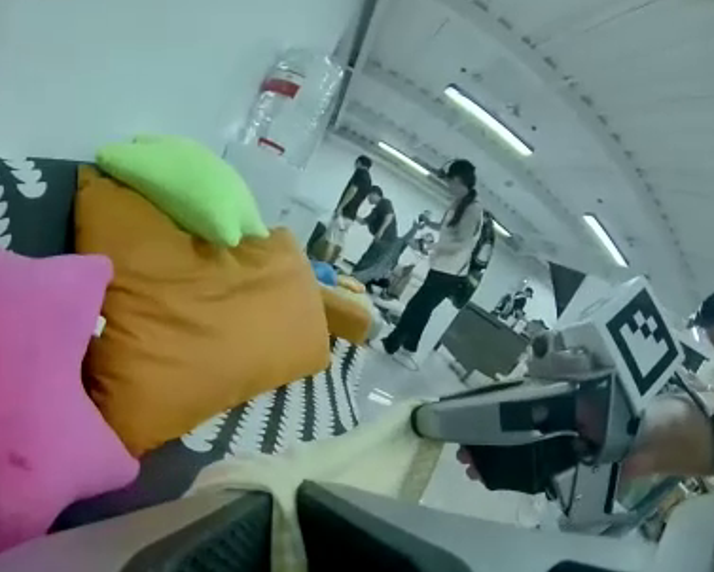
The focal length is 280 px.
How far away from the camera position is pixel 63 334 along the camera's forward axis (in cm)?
15.7

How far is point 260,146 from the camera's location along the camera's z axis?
1.174 meters

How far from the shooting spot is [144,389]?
25.7 centimetres

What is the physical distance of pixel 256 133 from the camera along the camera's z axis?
1186mm

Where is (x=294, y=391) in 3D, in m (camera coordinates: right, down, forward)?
(-0.126, 0.218, 0.555)

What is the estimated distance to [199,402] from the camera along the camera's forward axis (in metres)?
0.319

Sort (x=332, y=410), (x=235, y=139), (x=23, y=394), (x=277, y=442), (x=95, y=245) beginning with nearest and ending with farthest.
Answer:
1. (x=23, y=394)
2. (x=95, y=245)
3. (x=277, y=442)
4. (x=332, y=410)
5. (x=235, y=139)

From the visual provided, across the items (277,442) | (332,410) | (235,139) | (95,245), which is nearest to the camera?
(95,245)

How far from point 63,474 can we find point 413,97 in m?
5.989

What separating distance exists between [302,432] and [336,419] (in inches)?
4.49

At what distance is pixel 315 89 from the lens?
1.201 meters

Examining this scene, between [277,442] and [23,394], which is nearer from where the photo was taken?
[23,394]

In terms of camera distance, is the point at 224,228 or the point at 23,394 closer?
the point at 23,394

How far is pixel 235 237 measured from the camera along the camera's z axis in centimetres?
43.4

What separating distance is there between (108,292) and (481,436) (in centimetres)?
39.4

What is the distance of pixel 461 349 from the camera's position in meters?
3.975

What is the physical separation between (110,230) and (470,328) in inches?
168.16

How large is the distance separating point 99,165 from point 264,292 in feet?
1.111

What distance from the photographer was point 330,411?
0.564 m

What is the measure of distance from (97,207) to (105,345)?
0.196 metres

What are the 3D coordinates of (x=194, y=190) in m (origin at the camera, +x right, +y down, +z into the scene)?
(-0.246, -0.161, 0.399)

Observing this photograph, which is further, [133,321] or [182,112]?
[182,112]

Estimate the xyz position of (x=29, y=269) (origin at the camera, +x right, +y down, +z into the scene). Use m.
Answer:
(-0.255, -0.028, 0.138)
